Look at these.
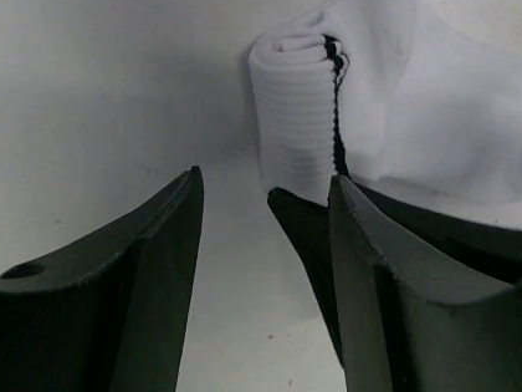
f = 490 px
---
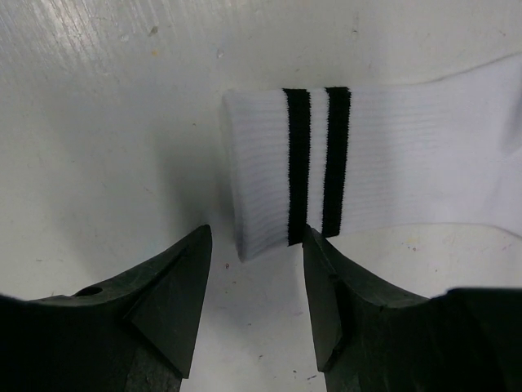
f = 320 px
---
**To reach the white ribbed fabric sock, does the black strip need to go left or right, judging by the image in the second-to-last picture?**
right

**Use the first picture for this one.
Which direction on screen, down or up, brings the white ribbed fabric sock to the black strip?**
up

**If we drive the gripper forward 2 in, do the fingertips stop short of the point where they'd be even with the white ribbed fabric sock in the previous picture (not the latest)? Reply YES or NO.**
YES

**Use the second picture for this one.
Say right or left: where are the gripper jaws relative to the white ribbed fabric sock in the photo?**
left

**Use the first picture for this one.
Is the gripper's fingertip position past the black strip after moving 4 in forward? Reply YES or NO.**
YES

